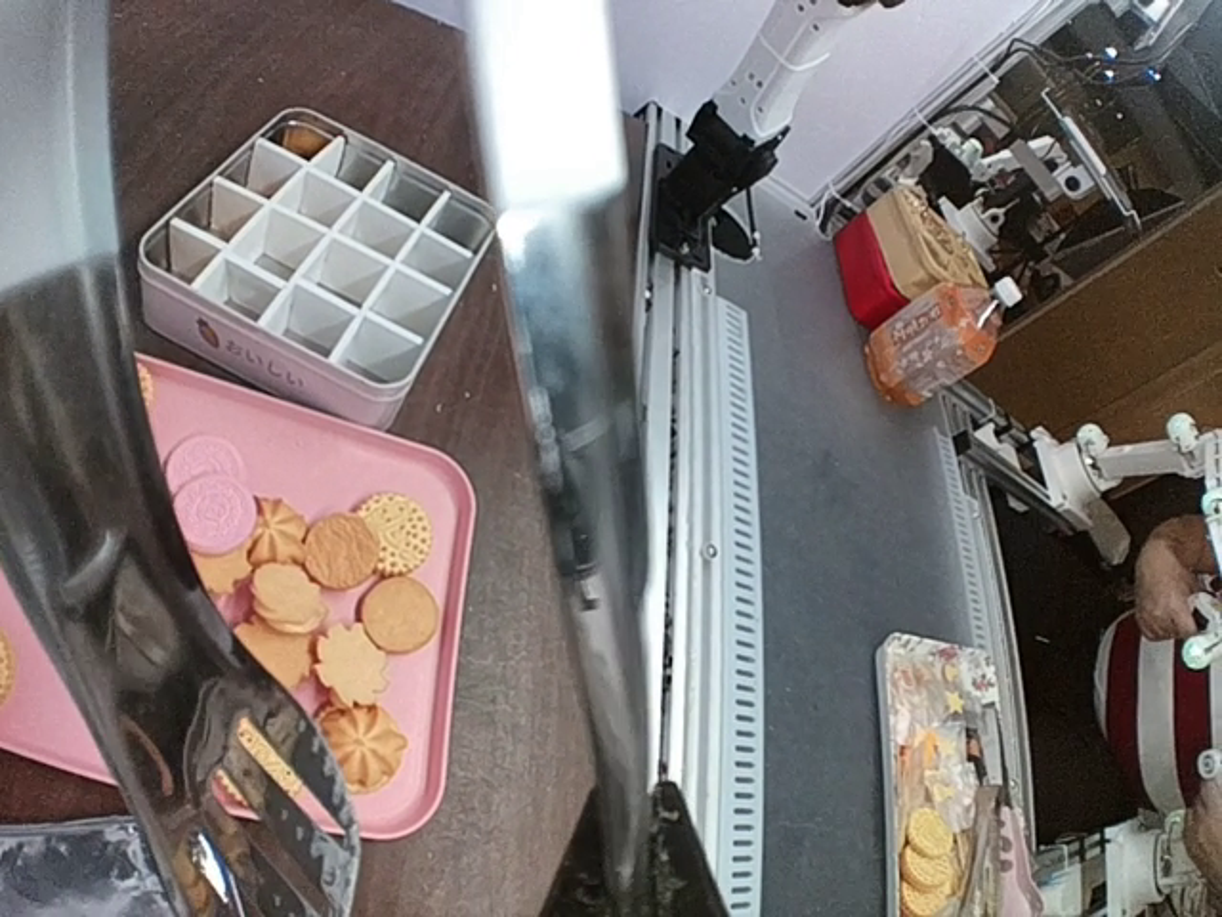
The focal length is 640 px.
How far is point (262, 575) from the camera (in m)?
0.28
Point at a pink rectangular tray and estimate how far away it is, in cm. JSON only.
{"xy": [312, 459], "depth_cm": 33.4}
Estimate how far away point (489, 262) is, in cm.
47.3
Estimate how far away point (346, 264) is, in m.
0.35
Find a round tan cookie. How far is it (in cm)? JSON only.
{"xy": [401, 612], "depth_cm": 32.3}
